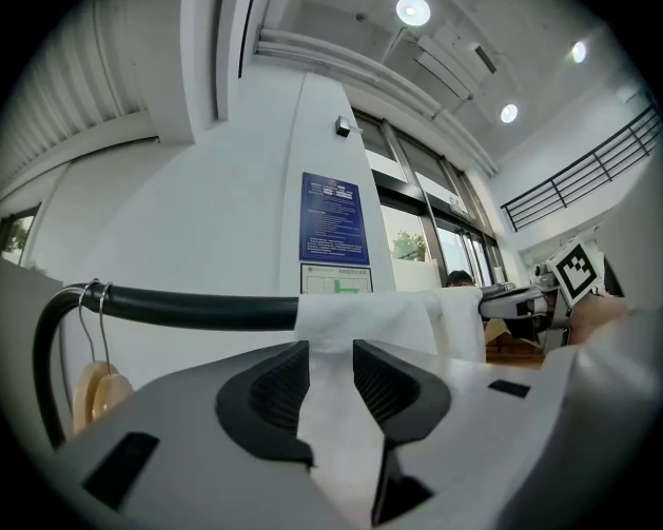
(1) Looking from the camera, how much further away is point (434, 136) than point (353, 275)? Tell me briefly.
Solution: 170 cm behind.
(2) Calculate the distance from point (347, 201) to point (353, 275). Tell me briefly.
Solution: roughly 36 cm
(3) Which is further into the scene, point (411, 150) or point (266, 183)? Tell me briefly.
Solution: Point (411, 150), I'd say.
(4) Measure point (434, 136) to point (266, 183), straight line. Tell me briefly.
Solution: About 366 cm apart.
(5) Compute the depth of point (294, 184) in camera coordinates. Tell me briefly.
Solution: Somewhere near 66 cm.
